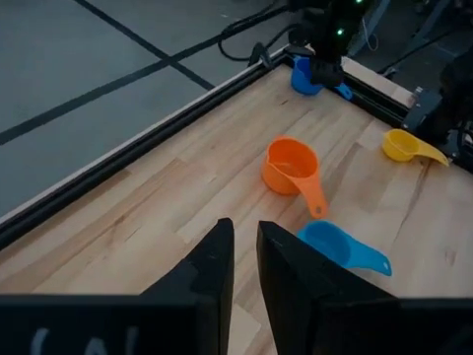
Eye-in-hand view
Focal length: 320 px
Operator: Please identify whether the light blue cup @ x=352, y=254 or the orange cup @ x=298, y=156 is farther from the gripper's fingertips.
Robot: the orange cup
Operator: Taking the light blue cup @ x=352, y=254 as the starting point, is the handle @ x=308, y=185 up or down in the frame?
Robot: up
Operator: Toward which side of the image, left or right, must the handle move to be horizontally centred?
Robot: left
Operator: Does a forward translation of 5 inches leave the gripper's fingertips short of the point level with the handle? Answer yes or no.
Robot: yes
